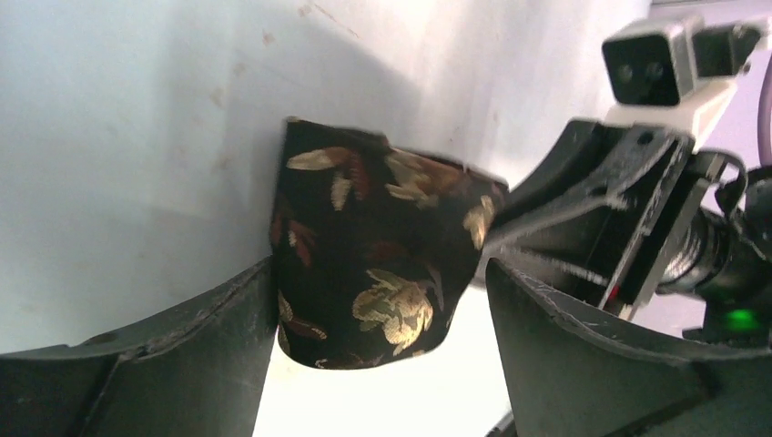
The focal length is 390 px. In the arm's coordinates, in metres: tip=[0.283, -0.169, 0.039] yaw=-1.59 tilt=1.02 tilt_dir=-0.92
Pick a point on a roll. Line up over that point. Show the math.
Roll: pixel (373, 256)
Spot straight below the gripper: (382, 265)
Error right in the image ~ -0.014 m
Error up in the image ~ 0.012 m
Image right, in the arm's axes = (cos(yaw), sin(yaw)) = (cos(-1.59), sin(-1.59)) = (-0.019, -1.000)
Image up, in the arm's axes = (-sin(yaw), cos(yaw)) = (1.000, -0.019)
Move = error right * image right + error up * image up = -0.014 * (-0.019, -1.000) + 0.012 * (1.000, -0.019) = (0.012, 0.014) m
New position = tip + move = (0.283, -0.169) + (0.012, 0.014) = (0.295, -0.155) m
Length of the move = sqrt(0.012**2 + 0.014**2) = 0.018 m
Lined up before the move (within 0.02 m)? 0.018 < 0.02, so yes
